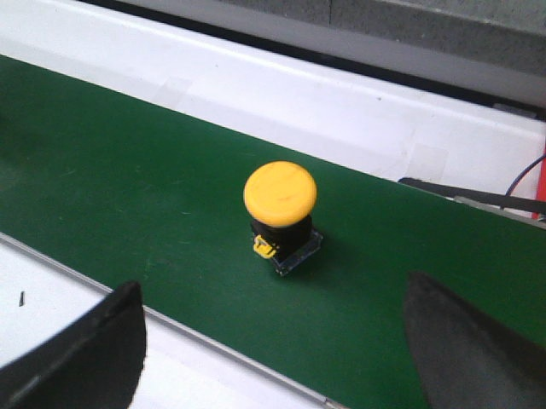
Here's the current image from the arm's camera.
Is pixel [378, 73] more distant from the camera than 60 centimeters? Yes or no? no
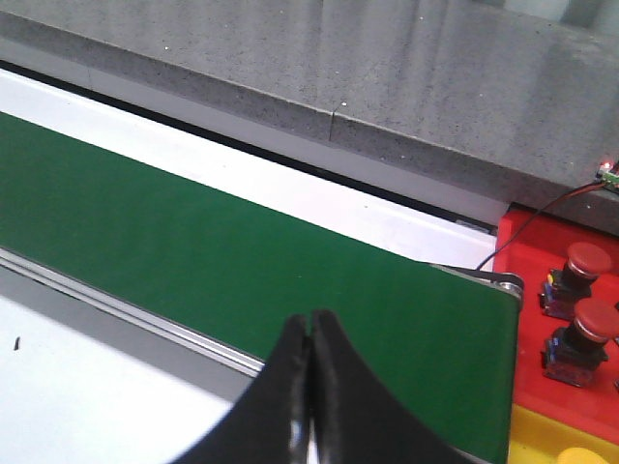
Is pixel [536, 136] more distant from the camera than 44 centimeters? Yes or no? yes
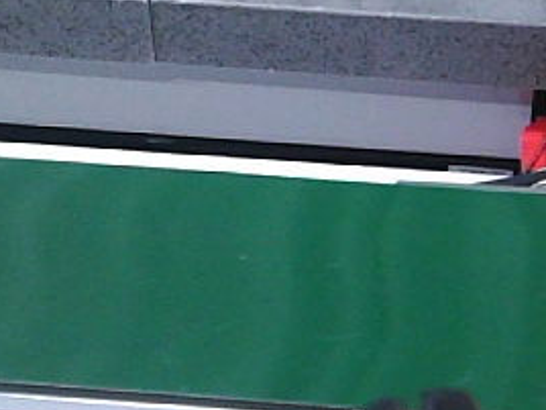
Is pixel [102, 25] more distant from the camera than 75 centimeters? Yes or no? no
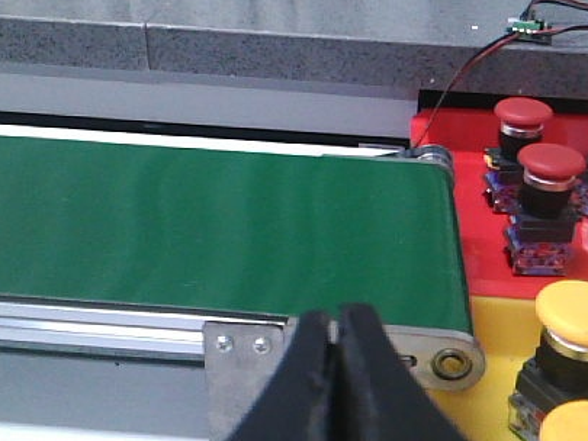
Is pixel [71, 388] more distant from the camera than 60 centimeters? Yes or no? no
